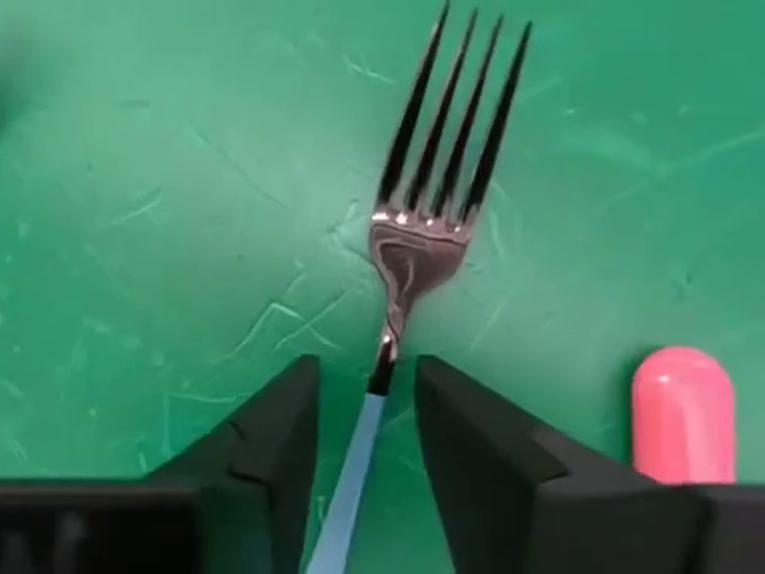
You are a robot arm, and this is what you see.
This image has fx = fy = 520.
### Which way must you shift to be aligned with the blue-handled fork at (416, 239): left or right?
Right.

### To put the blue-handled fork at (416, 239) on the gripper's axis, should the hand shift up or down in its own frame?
Up.

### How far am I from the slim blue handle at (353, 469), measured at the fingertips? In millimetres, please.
21 millimetres.

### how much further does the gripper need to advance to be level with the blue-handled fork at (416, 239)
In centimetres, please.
1.4 centimetres.

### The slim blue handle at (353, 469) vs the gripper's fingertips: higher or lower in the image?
Lower.

